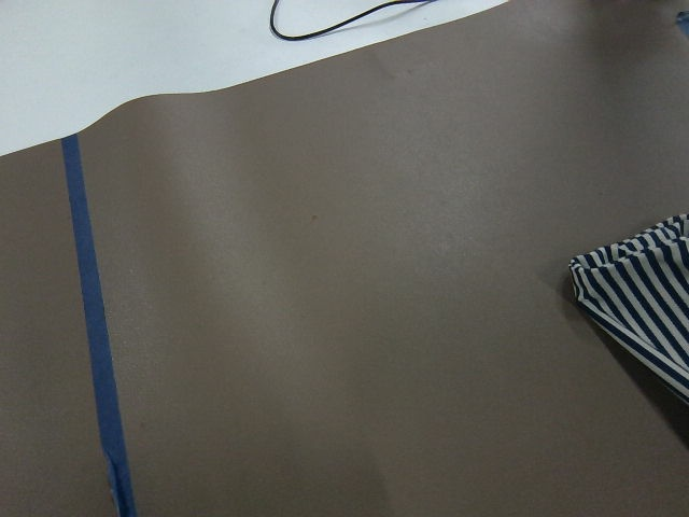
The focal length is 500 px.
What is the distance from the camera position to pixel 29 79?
19.53 inches

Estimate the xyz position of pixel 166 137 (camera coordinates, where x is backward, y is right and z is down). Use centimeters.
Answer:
(-30.7, -11.0, -7.6)

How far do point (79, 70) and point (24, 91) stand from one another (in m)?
0.06

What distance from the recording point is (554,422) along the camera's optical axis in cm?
21.6

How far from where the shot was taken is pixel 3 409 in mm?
231

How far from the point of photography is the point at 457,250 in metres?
0.26

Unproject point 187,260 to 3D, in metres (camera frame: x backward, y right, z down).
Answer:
(-0.265, -0.083, -0.001)

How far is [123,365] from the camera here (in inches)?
9.38

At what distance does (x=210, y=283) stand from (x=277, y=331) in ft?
0.15

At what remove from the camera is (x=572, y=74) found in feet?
1.04

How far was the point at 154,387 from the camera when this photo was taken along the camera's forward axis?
0.763 ft

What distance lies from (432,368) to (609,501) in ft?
0.28

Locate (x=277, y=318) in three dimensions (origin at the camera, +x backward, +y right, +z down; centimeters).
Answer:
(-24.6, -3.3, 2.8)

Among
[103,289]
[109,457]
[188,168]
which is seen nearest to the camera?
[109,457]

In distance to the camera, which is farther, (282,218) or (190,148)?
(190,148)

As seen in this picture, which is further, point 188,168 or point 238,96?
point 238,96

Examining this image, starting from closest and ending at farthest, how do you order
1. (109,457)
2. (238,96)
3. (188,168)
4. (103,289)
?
(109,457) < (103,289) < (188,168) < (238,96)

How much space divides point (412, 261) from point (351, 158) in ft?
0.25

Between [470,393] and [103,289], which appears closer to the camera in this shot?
[470,393]

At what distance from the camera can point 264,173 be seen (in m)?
0.29

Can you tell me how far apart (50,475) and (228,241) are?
0.13m

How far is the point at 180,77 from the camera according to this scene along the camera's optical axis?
49.0 centimetres

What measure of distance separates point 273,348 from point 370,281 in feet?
0.19
